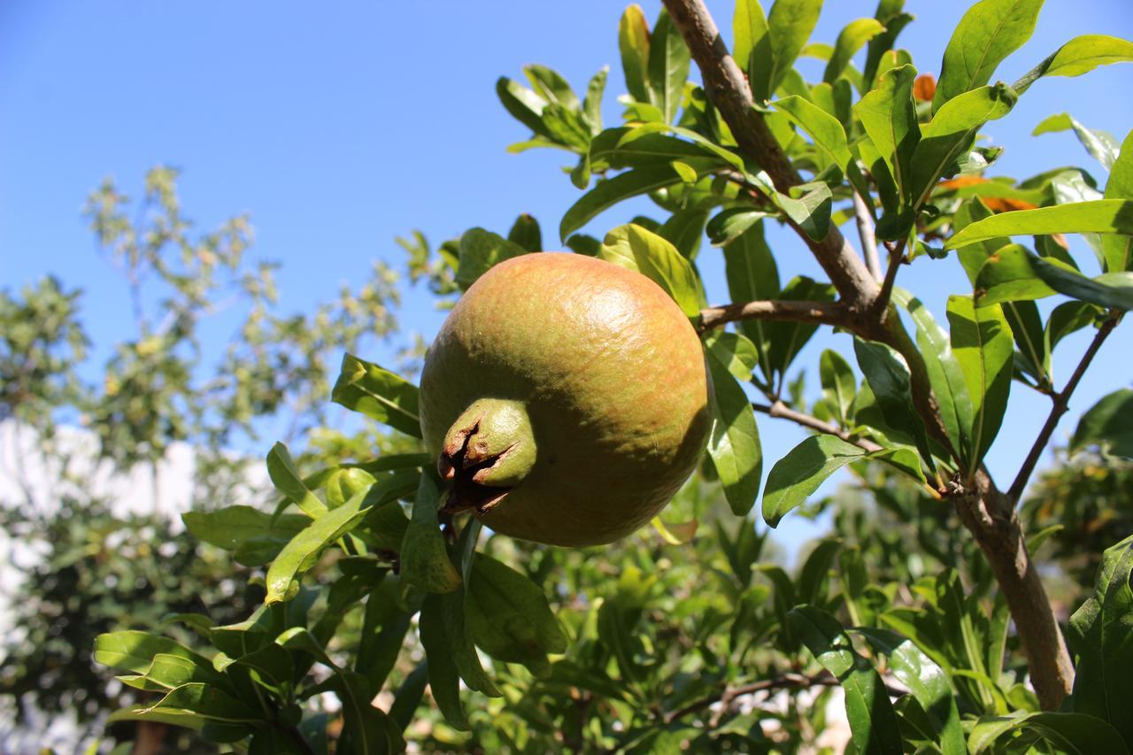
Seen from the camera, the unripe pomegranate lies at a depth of 249 mm.
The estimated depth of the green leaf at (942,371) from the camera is 305 mm.
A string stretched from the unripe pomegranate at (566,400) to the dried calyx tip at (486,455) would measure 25 mm.
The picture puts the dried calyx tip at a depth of 245 mm.
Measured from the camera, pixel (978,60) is 271 mm away.
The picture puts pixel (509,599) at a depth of 314 mm.
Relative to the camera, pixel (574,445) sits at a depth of 251 mm.
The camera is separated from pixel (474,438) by 246 mm.
